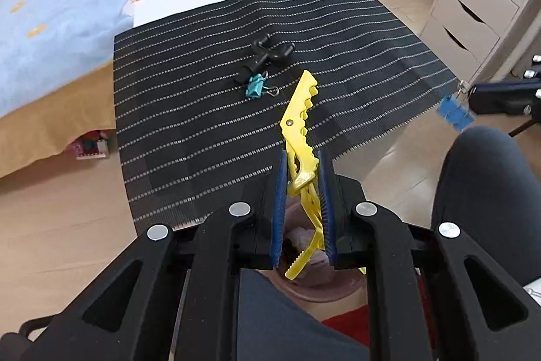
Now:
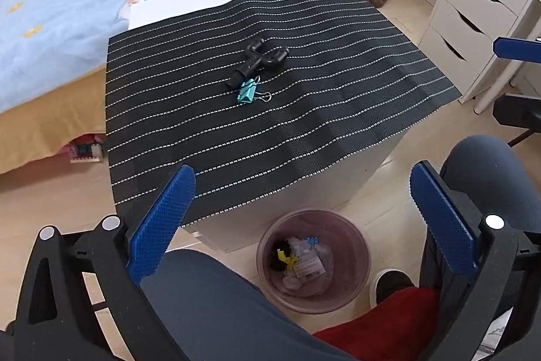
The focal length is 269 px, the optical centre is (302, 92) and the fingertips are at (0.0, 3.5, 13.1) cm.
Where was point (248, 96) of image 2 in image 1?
[256, 90]
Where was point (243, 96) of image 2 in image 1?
[251, 91]
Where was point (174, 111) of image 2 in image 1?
[183, 108]
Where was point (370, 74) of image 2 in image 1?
[375, 66]
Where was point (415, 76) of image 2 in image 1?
[418, 69]
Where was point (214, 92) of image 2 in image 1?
[222, 88]
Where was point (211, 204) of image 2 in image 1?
[224, 198]
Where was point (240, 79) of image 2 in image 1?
[248, 74]
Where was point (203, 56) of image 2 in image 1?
[209, 52]
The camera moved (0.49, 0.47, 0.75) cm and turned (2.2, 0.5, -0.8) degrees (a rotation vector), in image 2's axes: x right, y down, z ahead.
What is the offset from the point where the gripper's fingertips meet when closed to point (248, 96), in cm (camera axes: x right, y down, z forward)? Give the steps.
Match in image 1: (256, 90)
Lens distortion: small
With the camera's turn undone = (256, 90) rotated by (-2.2, -0.5, 0.8) degrees = (254, 100)
Shift in x = 254 - 248 = 6 px, too small to triangulate
Depth ≈ 27.4 cm
Right of the camera = (x - centre x) × depth / focal length = (248 - 302) × 27.4 / 269 = -5.5 cm
Down from the camera = (y - centre y) × depth / focal length = (96 - 92) × 27.4 / 269 = 0.4 cm
From the fingertips = (right, down, depth) - fingertips = (-5.5, 0.4, 27.4) - (0.0, 3.5, 13.1) = (-5.5, -3.1, 14.3) cm
Between the fingers? no
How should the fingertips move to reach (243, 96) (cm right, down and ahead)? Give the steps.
Match in image 1: (251, 91)
Lens distortion: small
With the camera's turn undone = (251, 91) rotated by (-2.2, -0.5, 0.8) degrees = (248, 101)
Shift in x = 248 - 243 = 5 px, too small to triangulate
Depth ≈ 27.5 cm
Right of the camera ≈ -6.2 cm
Down from the camera ≈ 0.4 cm
From the fingertips = (right, down, depth) - fingertips = (-6.2, 0.4, 27.5) - (0.0, 3.5, 13.1) = (-6.2, -3.1, 14.4) cm
Between the fingers? no
